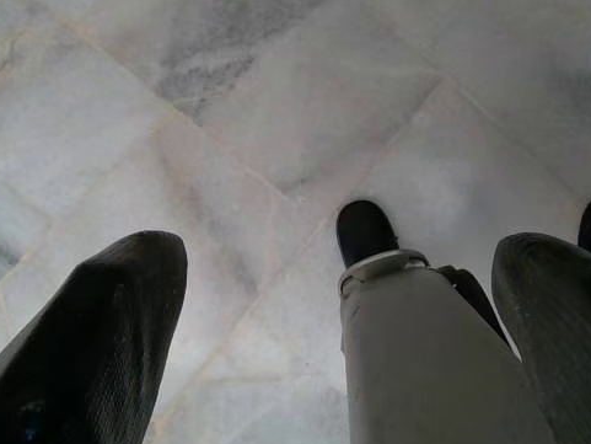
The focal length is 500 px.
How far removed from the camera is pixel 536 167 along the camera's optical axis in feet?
2.087

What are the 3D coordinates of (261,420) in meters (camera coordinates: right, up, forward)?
(-0.047, -0.272, 0.692)

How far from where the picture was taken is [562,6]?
24.54 inches

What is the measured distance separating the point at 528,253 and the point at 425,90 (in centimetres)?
59.1

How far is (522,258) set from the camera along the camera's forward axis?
9.3cm

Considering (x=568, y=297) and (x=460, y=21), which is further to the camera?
(x=460, y=21)

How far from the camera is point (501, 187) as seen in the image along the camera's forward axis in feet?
2.101

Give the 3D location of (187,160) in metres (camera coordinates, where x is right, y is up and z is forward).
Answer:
(-0.146, 0.083, 0.678)

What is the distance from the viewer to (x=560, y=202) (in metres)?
0.636

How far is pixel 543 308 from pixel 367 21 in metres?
0.628

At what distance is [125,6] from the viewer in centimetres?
67.5

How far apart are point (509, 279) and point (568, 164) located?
62.4 centimetres

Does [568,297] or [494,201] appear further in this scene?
[494,201]

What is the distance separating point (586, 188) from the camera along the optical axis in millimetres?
632

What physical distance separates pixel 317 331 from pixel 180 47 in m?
0.423

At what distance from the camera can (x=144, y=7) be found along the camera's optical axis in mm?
672

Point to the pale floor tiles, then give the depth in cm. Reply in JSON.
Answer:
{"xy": [275, 79], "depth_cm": 65.9}
